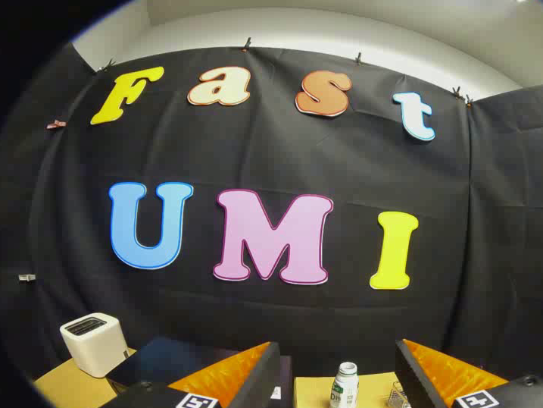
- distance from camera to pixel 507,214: 61.4 cm
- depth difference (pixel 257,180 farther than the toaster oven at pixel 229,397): 72.8 cm
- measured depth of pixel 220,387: 7.8 cm
